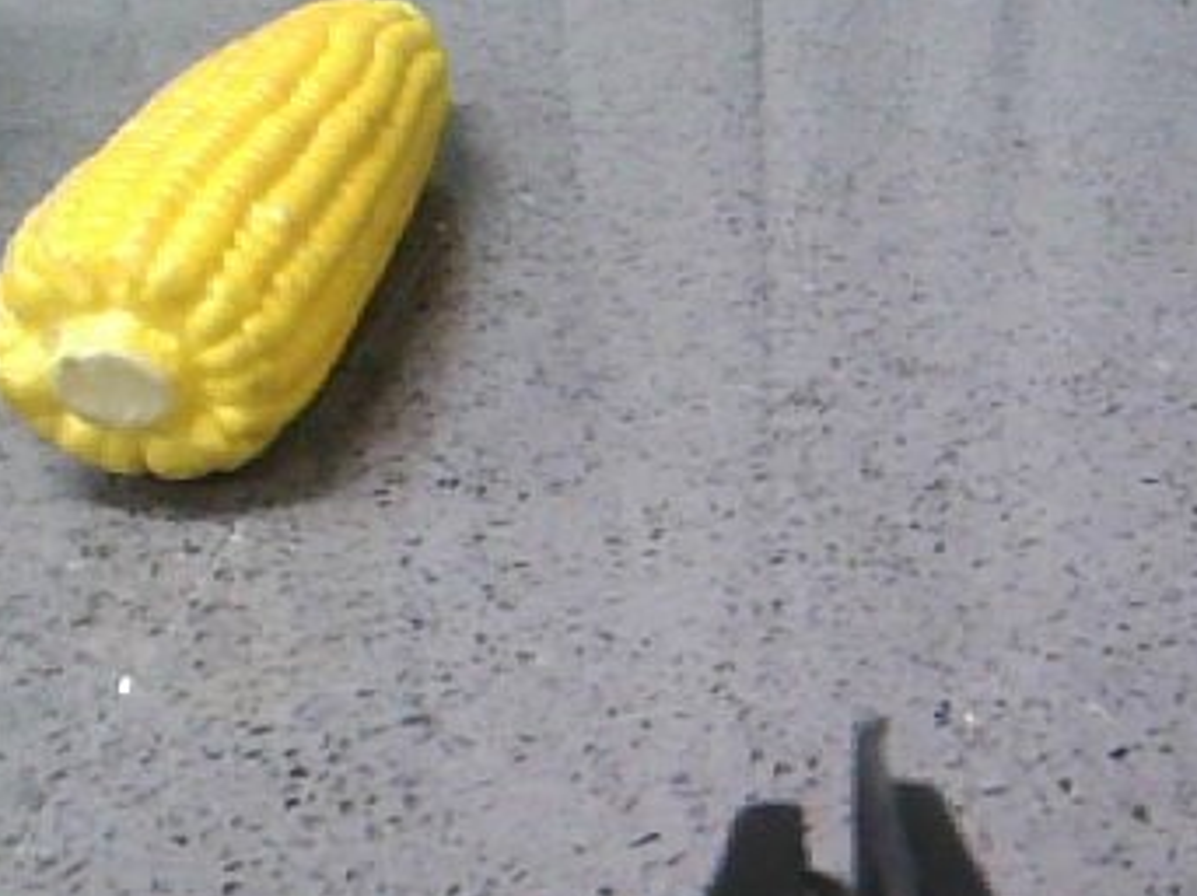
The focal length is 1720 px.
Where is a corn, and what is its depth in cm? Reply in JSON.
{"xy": [180, 295], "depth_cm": 25.7}
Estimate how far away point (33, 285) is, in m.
0.26
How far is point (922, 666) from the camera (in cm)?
24.3
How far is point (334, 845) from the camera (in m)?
0.21
